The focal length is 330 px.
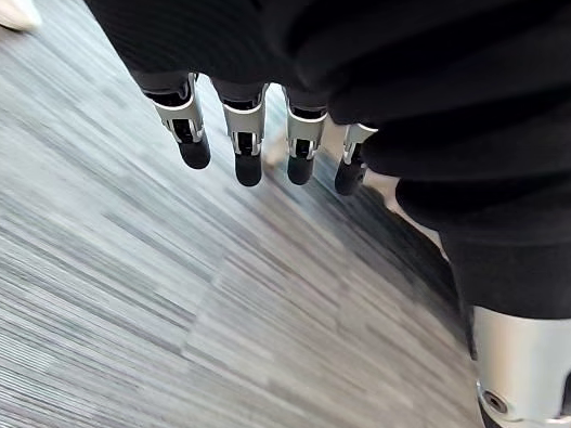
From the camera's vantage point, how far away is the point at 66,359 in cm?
58.1

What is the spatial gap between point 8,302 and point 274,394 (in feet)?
1.843

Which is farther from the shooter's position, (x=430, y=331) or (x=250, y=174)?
(x=430, y=331)

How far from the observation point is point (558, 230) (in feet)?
0.187

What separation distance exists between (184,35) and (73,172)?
0.830m

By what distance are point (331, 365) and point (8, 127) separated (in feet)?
3.165

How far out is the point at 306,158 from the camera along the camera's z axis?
195mm

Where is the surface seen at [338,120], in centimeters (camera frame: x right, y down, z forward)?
(1.1, -2.0, 7.0)

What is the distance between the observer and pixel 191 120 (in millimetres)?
155

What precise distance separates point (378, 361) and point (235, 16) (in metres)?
1.226

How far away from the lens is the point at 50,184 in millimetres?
728

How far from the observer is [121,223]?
2.566 ft

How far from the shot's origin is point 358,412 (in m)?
0.918

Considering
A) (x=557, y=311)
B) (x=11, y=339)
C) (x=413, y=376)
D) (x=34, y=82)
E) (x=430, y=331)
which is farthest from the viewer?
(x=430, y=331)

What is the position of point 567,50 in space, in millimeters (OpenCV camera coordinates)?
(34, -19, 37)

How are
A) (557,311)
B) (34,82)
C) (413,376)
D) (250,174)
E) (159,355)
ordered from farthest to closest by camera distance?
(413,376)
(34,82)
(159,355)
(250,174)
(557,311)

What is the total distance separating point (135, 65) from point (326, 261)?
113.8 centimetres

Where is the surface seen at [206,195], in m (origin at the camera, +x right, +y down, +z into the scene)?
(-0.228, -0.052, 0.992)

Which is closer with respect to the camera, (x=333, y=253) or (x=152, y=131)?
(x=152, y=131)

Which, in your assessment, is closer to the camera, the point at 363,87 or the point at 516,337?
the point at 363,87

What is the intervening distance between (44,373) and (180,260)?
0.334 m

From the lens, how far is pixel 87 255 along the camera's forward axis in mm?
696

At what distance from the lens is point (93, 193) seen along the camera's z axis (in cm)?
78.0
